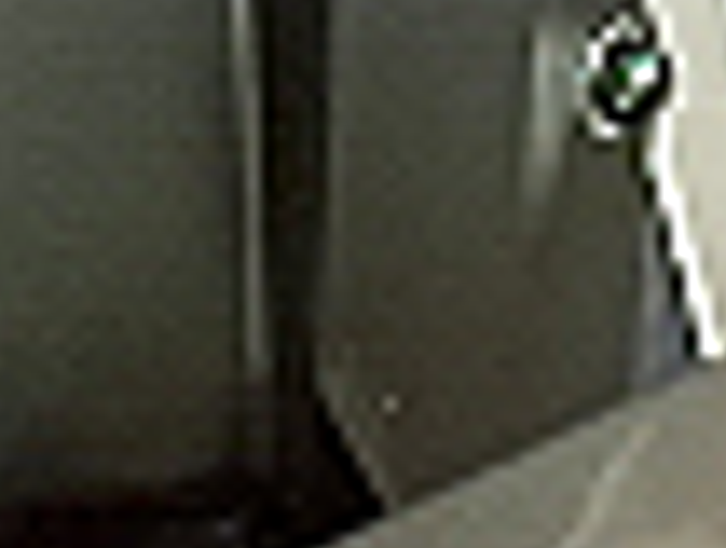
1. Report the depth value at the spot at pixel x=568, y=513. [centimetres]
23.2cm, roughly.
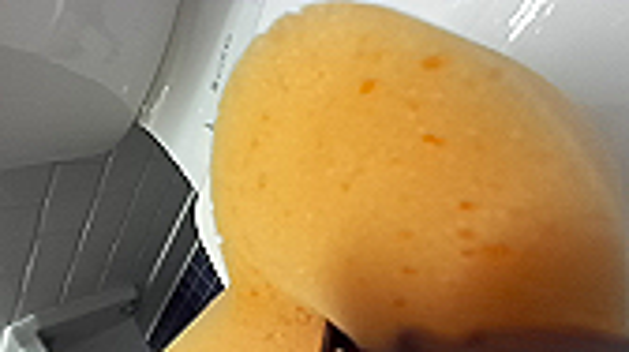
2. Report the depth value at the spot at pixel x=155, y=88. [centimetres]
33.6cm, roughly.
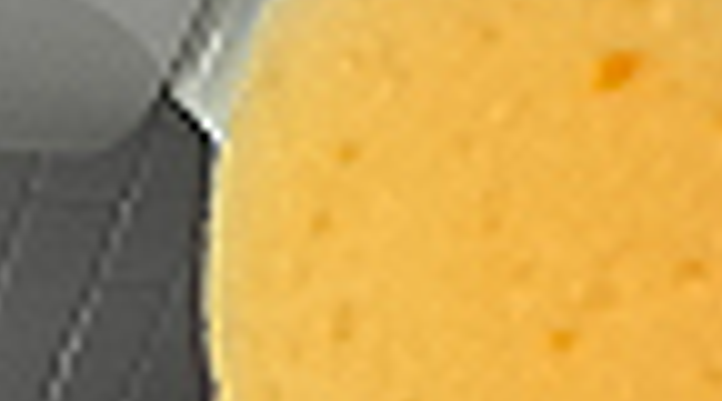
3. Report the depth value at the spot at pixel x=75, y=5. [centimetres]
48.9cm, roughly.
